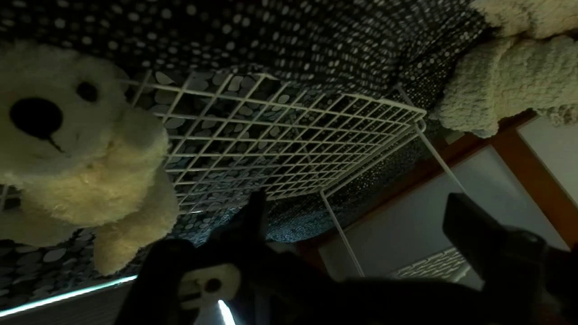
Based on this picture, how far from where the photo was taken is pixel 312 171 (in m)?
0.526

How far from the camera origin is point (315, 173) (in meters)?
0.542

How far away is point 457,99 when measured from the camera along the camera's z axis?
64.9 cm

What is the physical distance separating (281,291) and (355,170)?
1.751 ft

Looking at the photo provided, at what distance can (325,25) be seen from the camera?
0.719 ft

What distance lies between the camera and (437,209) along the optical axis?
1.227m

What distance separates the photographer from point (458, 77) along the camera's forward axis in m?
0.634

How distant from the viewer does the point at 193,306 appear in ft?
0.364

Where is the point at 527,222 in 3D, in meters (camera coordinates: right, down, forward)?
(0.755, 0.186, 1.058)

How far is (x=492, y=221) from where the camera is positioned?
0.408ft

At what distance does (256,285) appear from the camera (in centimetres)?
9.5

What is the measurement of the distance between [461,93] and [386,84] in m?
0.363

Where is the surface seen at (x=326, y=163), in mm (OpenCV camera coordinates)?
(56, -1, 515)

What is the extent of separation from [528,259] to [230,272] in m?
0.092

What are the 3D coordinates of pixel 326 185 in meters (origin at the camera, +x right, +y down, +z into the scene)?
(0.068, 0.041, 0.626)
